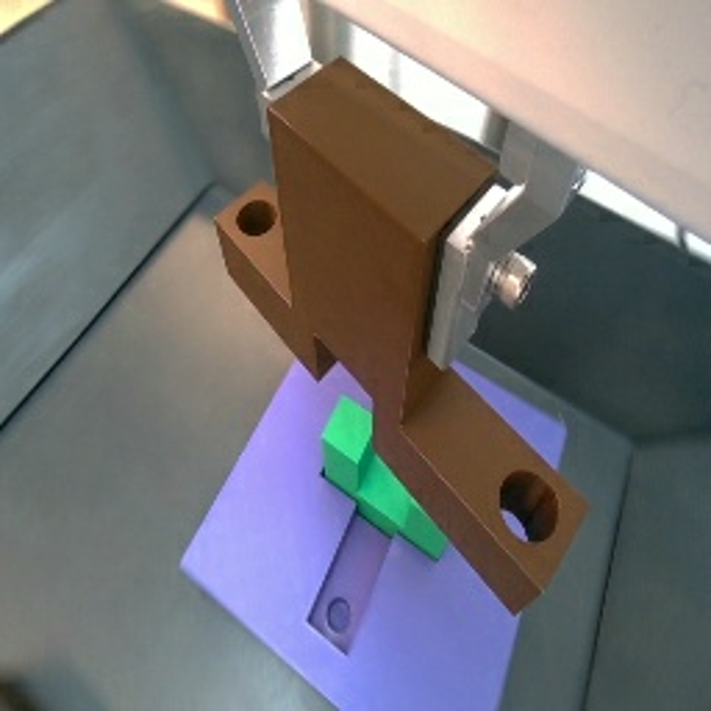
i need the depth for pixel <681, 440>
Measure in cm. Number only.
38.8
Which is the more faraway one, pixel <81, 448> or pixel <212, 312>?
pixel <212, 312>
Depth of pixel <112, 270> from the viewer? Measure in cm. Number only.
48.1
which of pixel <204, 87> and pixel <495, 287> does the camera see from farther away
pixel <204, 87>
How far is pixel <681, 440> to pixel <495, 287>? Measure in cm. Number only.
38.9
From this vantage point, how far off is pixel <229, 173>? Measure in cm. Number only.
54.0
